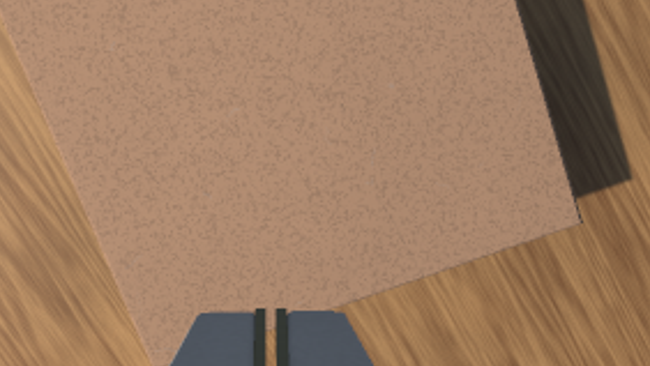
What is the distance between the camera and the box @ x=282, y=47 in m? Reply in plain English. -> The box @ x=282, y=47 sits 0.214 meters from the camera.
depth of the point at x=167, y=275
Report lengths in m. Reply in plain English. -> The point at x=167, y=275 sits 0.229 meters from the camera.
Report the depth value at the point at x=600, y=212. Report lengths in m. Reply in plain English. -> Along the camera's viewing axis, the point at x=600, y=212 is 0.259 meters out.
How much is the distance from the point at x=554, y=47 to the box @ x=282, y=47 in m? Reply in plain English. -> The distance of the point at x=554, y=47 from the box @ x=282, y=47 is about 0.077 meters.
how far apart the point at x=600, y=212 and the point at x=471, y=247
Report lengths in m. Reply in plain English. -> The real-world distance between the point at x=600, y=212 and the point at x=471, y=247 is approximately 0.048 meters.
